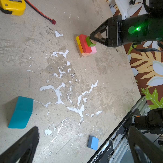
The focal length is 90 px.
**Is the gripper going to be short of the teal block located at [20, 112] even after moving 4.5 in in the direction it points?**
no

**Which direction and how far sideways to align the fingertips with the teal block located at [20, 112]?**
left: 4.5 in

